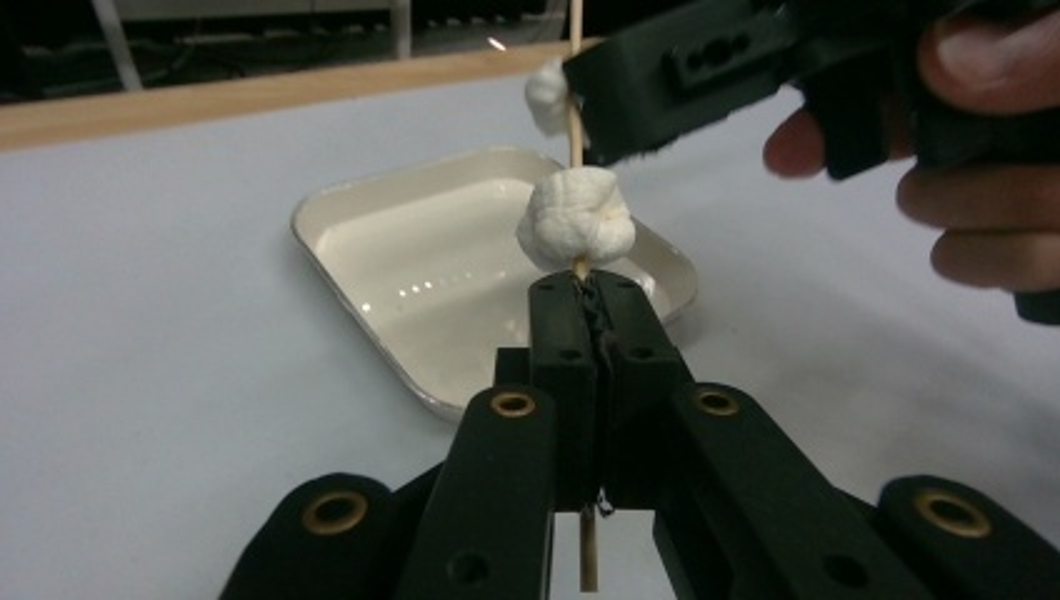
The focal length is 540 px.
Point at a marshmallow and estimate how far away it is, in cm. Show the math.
Position in the image: (576, 226)
Opposite edges: (567, 171), (578, 258)
Size in pixels = √((578 − 567)² + (258 − 171)²) = 88 px
Real size ≈ 1.9 cm
Depth = focal length × real size / size in pixels = 540 × 1.9 / 88 = 11.7 cm
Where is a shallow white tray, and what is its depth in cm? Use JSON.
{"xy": [406, 231], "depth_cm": 27.3}
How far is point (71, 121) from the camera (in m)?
0.334
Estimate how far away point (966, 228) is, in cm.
14.0
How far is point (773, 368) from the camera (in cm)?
24.5
